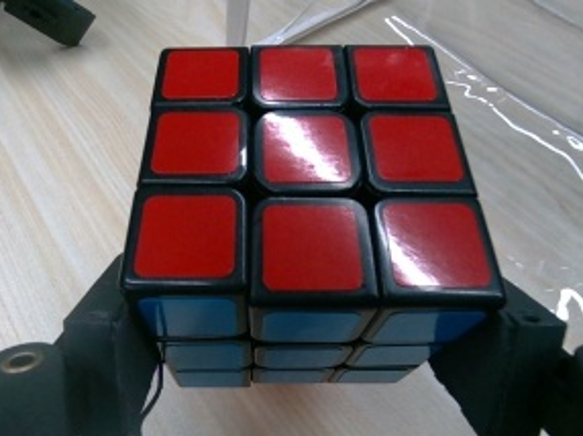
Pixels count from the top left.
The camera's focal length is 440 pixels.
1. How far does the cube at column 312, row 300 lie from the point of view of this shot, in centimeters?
That's 6.7 cm.
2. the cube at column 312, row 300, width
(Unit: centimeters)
1.9 cm wide.
